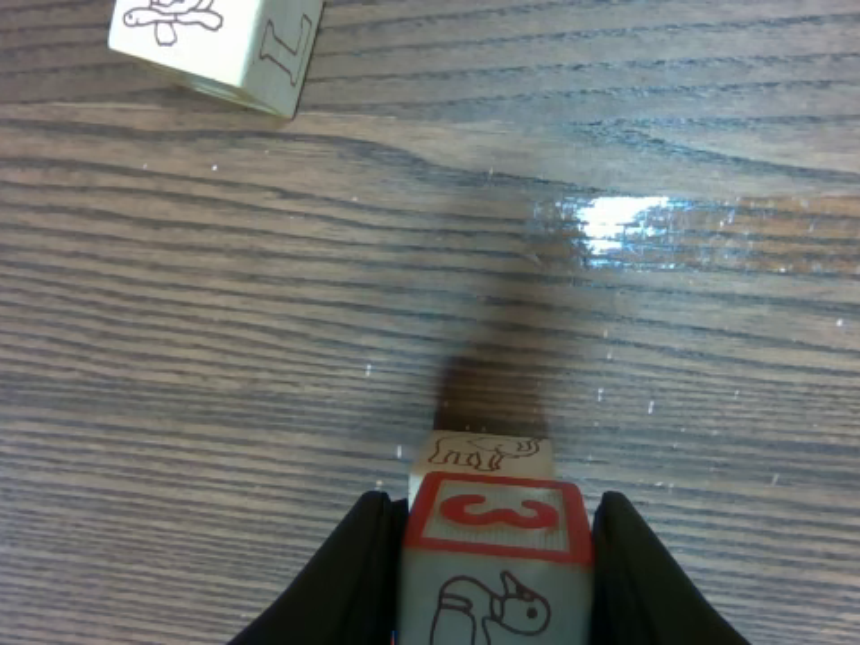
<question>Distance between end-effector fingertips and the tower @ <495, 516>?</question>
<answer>Approximately 0.6cm</answer>
